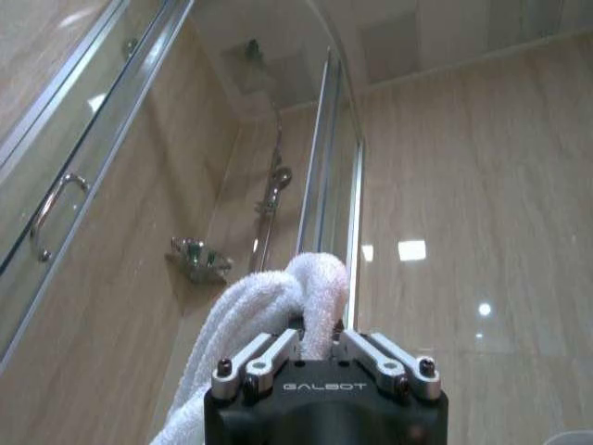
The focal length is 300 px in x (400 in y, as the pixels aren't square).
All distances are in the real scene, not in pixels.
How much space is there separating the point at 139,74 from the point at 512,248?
4.187ft

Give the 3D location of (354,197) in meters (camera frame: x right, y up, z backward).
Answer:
(0.254, 0.094, -1.371)

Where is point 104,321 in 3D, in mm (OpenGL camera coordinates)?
(-717, -266, -1103)

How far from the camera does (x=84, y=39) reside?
111.5 centimetres

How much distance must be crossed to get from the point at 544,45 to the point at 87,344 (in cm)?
218.8

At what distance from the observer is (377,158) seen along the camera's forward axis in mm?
1486

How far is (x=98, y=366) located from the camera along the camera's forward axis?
42.30 inches

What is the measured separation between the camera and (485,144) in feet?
4.316

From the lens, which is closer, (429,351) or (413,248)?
(429,351)

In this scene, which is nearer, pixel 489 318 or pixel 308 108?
pixel 489 318

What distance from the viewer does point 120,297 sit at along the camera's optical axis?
46.07 inches

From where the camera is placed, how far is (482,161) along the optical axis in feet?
4.198

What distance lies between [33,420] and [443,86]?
6.358 feet

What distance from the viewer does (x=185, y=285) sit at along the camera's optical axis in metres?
1.480

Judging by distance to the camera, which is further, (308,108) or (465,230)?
(308,108)

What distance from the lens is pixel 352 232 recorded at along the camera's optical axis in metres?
1.299

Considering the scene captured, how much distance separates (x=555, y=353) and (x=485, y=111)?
849mm
